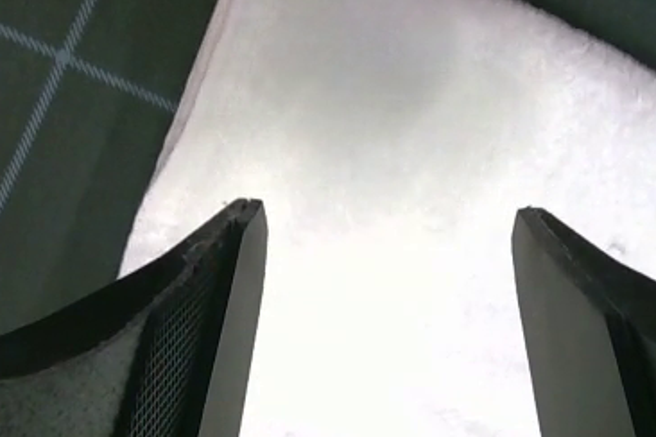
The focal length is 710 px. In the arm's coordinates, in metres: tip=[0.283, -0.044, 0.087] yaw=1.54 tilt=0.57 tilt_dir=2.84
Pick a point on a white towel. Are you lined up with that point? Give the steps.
White towel: at (373, 94)
Where the gripper would land: (353, 122)
Error right in the image ≈ 0.006 m
Error up in the image ≈ 0.009 m
Image right, in the arm's axes = (cos(yaw), sin(yaw)) = (cos(1.54), sin(1.54)) = (0.031, 1.000)
Image up, in the arm's axes = (-sin(yaw), cos(yaw)) = (-1.000, 0.031)
Move = error right * image right + error up * image up = 0.006 * (0.031, 1.000) + 0.009 * (-1.000, 0.031) = (-0.009, 0.006) m
Goal = tip + move = (0.283, -0.044) + (-0.009, 0.006) = (0.274, -0.038) m
Distance to move = sqrt((-0.009)^2 + 0.006^2) = 0.011 m
Lined up (within 0.02 m)? 0.011 < 0.02, so yes
